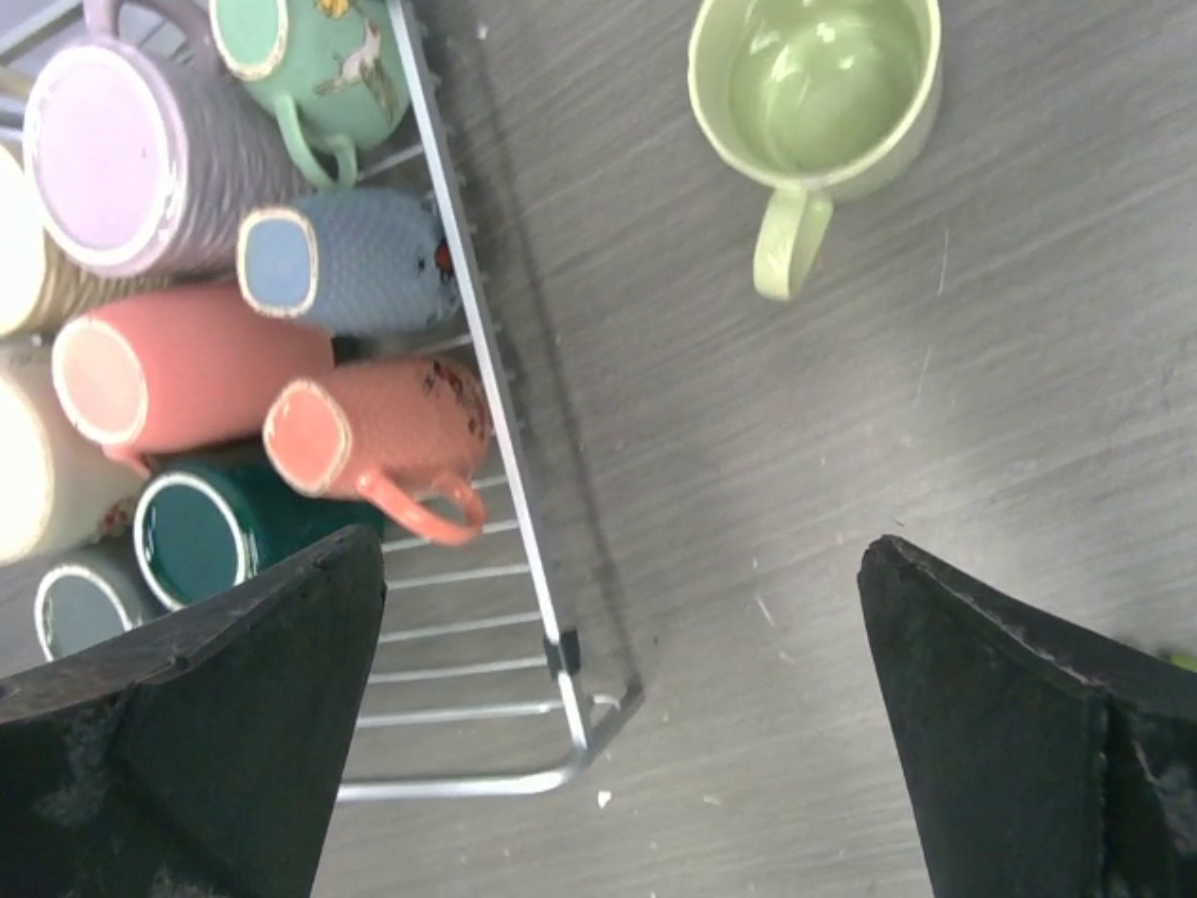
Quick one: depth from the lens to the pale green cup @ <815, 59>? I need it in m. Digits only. 0.357
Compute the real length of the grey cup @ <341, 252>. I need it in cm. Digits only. 8.7
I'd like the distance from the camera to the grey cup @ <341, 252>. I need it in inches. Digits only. 12.8
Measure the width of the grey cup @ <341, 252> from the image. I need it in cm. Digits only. 5.8
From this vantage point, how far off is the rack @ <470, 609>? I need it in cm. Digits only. 48.0
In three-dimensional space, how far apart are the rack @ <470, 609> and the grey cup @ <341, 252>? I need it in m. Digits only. 0.231
